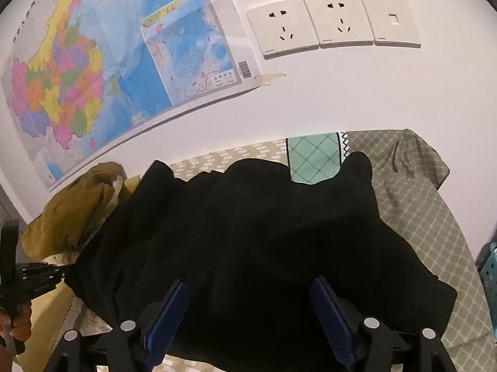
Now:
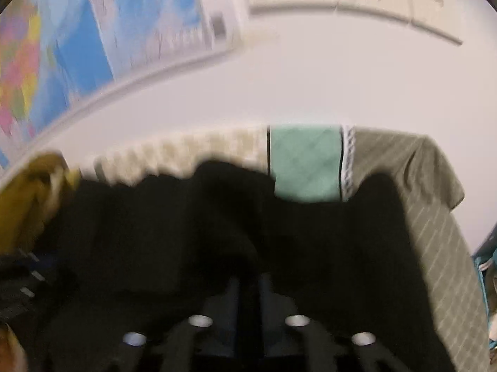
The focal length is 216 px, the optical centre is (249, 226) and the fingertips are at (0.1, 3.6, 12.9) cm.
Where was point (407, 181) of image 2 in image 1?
[394, 166]
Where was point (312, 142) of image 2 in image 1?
[317, 146]
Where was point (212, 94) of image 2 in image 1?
[246, 118]
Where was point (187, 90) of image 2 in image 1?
[228, 115]
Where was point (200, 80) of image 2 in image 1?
[237, 108]
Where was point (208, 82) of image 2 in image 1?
[242, 110]
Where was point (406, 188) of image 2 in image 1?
[393, 171]
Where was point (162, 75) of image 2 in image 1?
[208, 105]
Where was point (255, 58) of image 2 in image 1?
[273, 91]
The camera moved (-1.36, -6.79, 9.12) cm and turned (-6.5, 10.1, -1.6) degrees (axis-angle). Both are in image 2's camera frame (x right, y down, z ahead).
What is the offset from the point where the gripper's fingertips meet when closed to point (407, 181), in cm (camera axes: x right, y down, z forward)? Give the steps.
Match in image 1: (394, 166)
Lens distortion: large, but it has little effect on this depth
Corrected for the turn = (394, 166) rotated by (6.5, -10.1, 1.6) degrees = (350, 149)
Shift in x = 350 - 407 = -57 px
Pixels from centre = 350 - 249 = 101 px
Depth = (focal length * move right - pixels from centre * move ahead) / shift = (216 * (-1.36) - 101 * 9.12) / (-57) = (-293.76 - 921.12) / (-57) = -1214.88 / (-57) = 21.3 cm
Right of the camera ~ 19.9 cm
Down from the camera ~ -5.7 cm
From the fingertips = (right, down, depth) - fingertips = (19.9, -5.7, 21.3) - (0.1, 3.6, 12.9) = (19.8, -9.3, 8.4) cm
Between the fingers? no
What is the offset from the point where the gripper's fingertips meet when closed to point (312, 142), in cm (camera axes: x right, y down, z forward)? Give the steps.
Match in image 1: (317, 146)
Lens distortion: too large to triangulate
Depth ~ 22.9 cm
Right of the camera ~ 7.3 cm
Down from the camera ~ -9.7 cm
From the fingertips = (right, down, depth) - fingertips = (7.3, -9.7, 22.9) - (0.1, 3.6, 12.9) = (7.2, -13.3, 10.0) cm
Between the fingers? no
